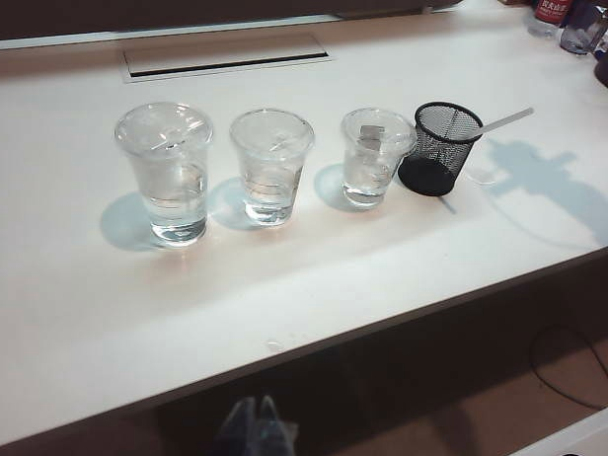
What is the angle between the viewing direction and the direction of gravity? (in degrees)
Approx. 43°.

